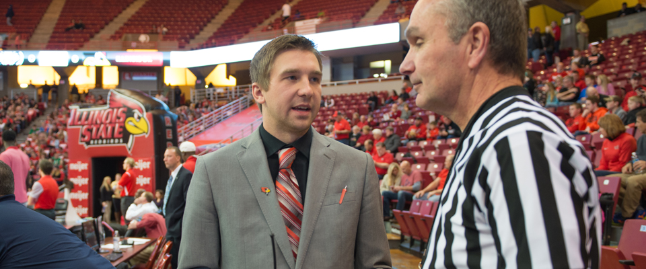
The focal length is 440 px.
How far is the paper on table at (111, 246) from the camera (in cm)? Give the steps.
Edges: (100, 246), (132, 246)
True size ~ 32.2 cm
Size in the image = 132 - 100 = 32 px
Distance from the camera = focal length * true size / size in the image = 440 * 32.2 / 32 = 442.8 cm
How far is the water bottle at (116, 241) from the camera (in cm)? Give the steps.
Edges: (116, 230), (116, 252)
True size ~ 21.9 cm
Size in the image = 252 - 230 = 22 px
Distance from the camera = focal length * true size / size in the image = 440 * 21.9 / 22 = 438.0 cm
